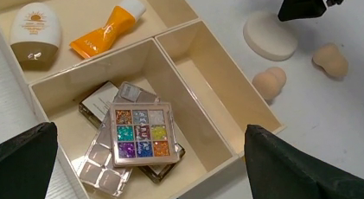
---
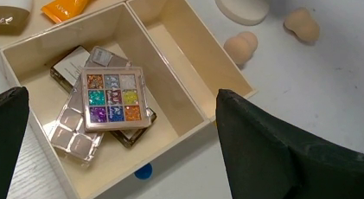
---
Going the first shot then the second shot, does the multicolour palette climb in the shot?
yes

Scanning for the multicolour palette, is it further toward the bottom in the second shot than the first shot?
no

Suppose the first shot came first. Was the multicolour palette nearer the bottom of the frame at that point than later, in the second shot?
yes

